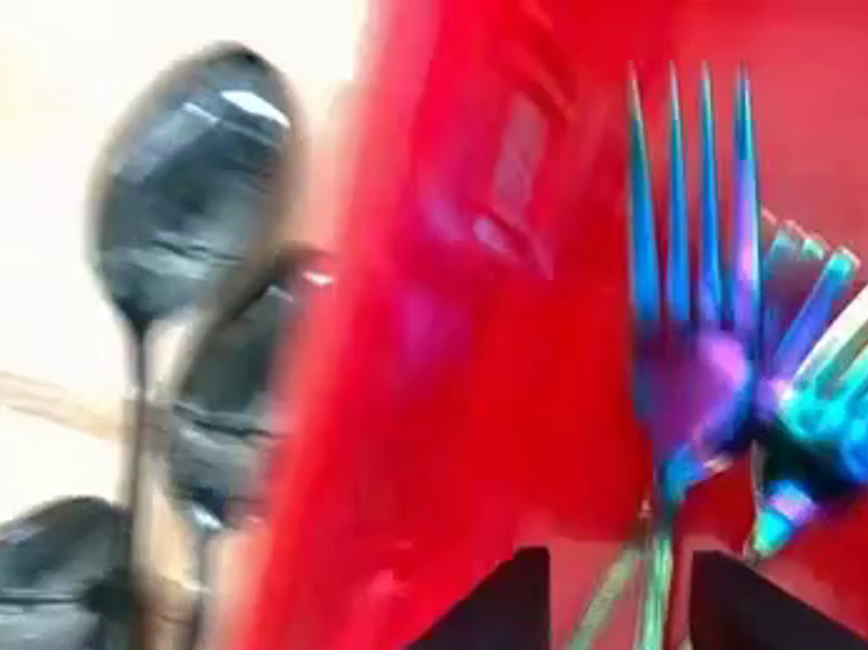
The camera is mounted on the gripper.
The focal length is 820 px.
Were the utensil at (x=221, y=408) moved across to the gripper's other side, would it appear right of the gripper in the image?
yes

Trimming the image from the top edge downward, which of the utensil at (x=221, y=408) or the spoon at (x=16, y=611) stays visible longer?
the spoon

Turned a quarter turn clockwise, would the utensil at (x=221, y=408) sit above the spoon at (x=16, y=611) in the picture?
no

